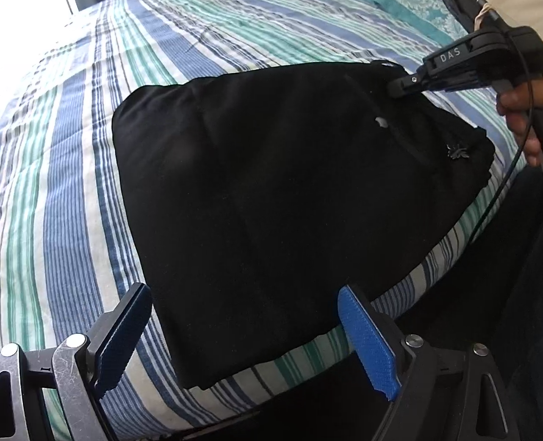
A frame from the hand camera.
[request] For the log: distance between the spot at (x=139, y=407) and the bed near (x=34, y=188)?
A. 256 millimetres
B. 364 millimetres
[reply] A
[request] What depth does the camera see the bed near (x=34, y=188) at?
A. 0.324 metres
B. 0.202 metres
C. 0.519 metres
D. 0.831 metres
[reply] B
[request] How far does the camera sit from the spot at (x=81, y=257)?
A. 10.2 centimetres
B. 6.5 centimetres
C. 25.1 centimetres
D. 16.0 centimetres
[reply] D
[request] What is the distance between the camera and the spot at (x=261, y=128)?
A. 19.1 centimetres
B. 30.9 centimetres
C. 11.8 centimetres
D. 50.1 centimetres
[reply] A
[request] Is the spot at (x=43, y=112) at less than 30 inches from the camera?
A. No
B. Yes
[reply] B
